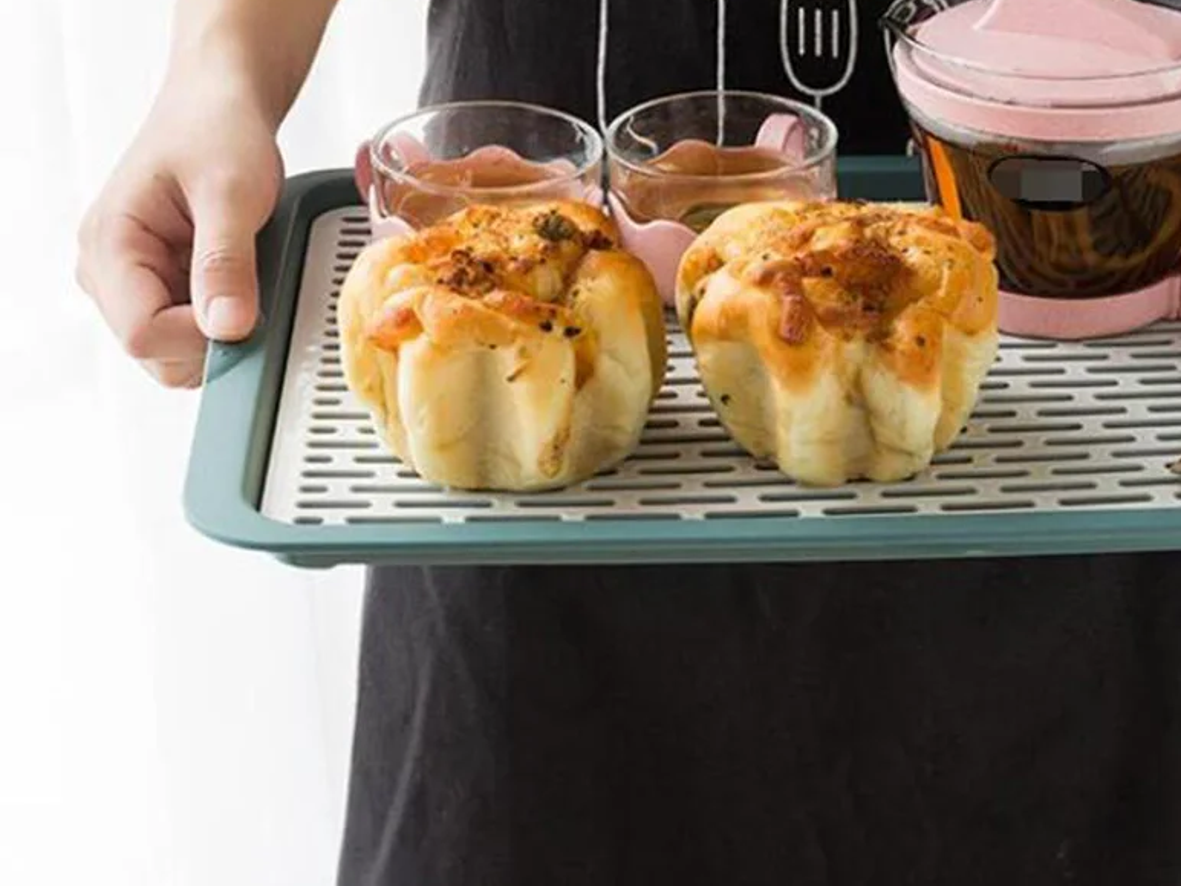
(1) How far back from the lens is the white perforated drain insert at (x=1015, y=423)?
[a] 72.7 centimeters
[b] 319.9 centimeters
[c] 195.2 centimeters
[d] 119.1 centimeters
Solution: [d] 119.1 centimeters
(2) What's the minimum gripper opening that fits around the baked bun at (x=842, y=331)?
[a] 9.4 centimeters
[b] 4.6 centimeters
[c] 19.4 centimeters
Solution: [a] 9.4 centimeters
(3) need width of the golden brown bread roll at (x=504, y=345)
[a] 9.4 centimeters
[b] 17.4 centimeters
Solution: [a] 9.4 centimeters
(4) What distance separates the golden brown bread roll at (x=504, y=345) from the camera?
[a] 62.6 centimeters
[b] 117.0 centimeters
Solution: [b] 117.0 centimeters
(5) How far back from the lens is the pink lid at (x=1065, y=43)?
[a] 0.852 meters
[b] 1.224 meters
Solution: [b] 1.224 meters
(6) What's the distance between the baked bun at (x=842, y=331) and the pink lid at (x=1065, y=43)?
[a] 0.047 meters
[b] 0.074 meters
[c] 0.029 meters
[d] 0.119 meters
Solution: [d] 0.119 meters
